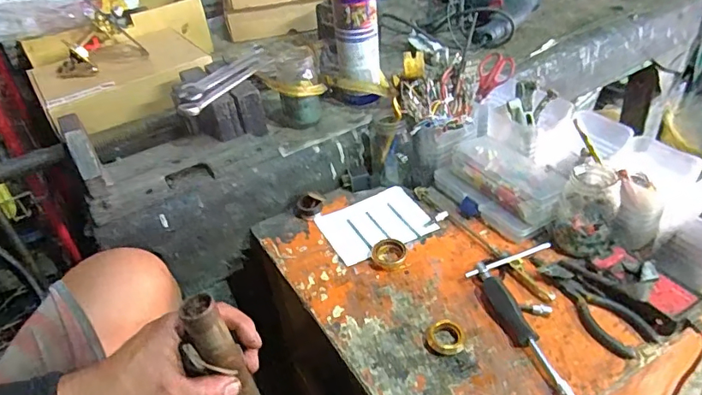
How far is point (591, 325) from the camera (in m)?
0.529
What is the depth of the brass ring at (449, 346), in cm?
51.9
